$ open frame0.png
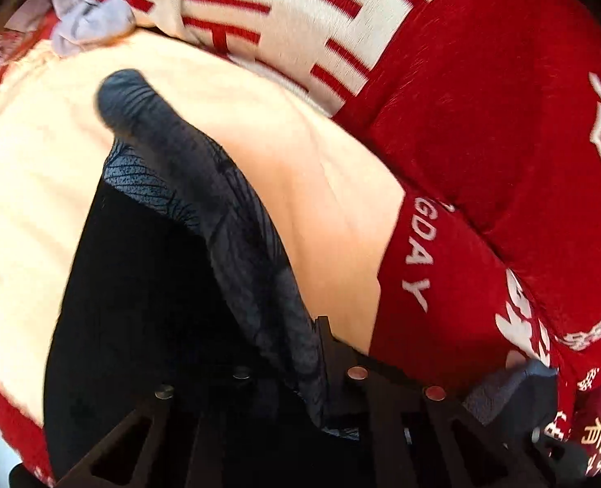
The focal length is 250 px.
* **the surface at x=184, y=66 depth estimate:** 0.18 m
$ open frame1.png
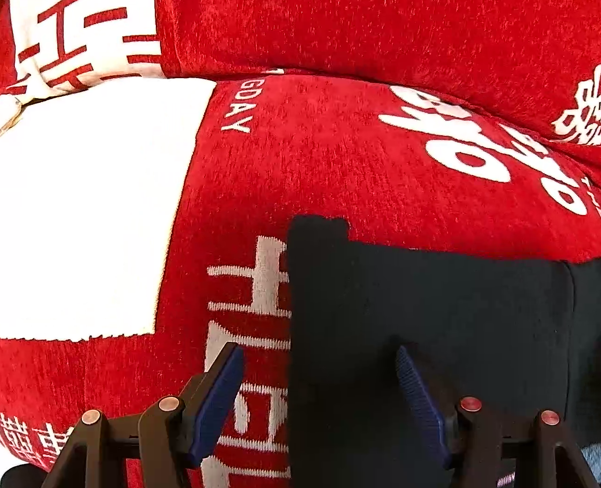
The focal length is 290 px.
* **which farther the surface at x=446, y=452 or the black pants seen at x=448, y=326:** the black pants seen at x=448, y=326
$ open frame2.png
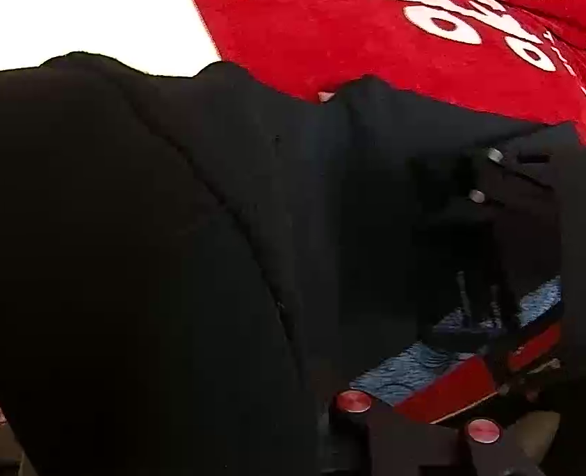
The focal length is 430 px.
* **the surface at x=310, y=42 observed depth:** 0.35 m
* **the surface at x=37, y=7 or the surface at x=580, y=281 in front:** the surface at x=580, y=281
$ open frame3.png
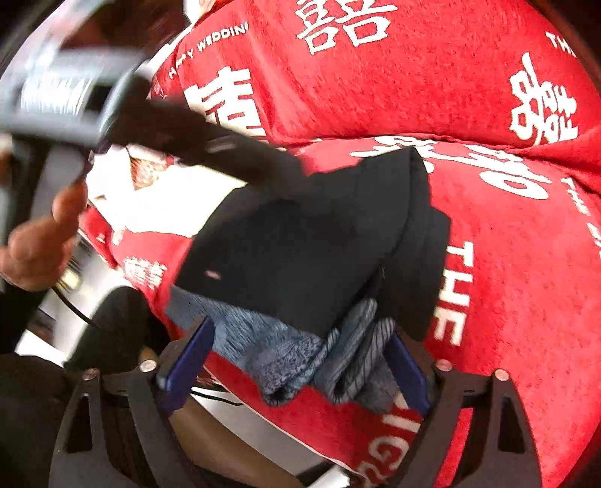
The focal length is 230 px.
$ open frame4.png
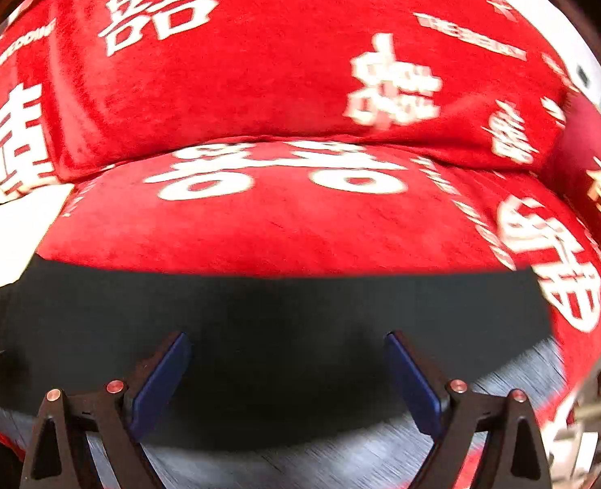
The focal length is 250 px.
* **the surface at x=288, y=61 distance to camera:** 0.31 m
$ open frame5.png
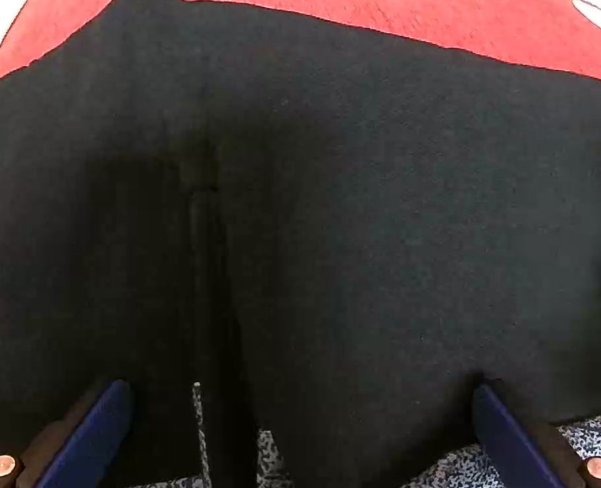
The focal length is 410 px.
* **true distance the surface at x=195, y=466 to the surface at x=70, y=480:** 0.04 m
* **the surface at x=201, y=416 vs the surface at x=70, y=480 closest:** the surface at x=70, y=480
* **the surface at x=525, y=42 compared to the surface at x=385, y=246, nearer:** the surface at x=385, y=246
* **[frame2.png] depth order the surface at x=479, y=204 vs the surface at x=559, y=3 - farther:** the surface at x=559, y=3
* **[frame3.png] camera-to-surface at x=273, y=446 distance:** 0.50 m
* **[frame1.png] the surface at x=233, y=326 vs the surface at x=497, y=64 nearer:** the surface at x=233, y=326
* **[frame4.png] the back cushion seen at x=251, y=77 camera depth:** 0.32 m
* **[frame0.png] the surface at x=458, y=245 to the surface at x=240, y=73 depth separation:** 0.04 m
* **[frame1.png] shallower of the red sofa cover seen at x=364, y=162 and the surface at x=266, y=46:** the red sofa cover seen at x=364, y=162
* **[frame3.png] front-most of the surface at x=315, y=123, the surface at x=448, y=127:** the surface at x=448, y=127
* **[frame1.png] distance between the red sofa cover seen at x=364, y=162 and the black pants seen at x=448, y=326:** 0.17 m
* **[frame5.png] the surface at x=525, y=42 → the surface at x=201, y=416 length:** 0.25 m
